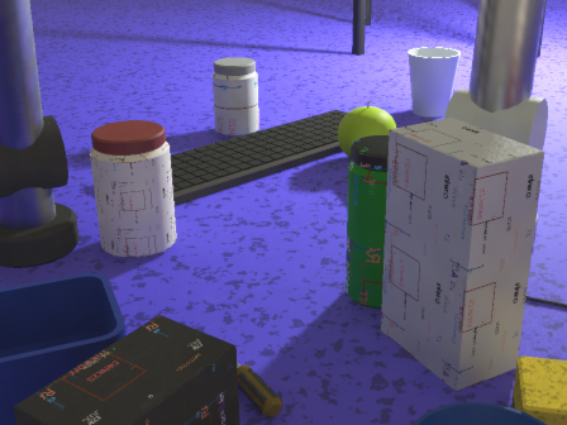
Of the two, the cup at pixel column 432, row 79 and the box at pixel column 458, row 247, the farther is the cup.
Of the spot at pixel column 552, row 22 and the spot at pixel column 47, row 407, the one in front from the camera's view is the spot at pixel column 47, row 407.
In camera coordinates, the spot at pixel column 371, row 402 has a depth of 0.557 metres.
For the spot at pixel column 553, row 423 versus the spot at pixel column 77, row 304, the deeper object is the spot at pixel column 77, row 304.
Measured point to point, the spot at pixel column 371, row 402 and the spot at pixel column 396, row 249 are 0.121 metres apart.
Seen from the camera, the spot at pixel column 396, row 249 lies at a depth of 0.597 metres.
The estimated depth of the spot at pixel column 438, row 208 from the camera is 0.539 metres.
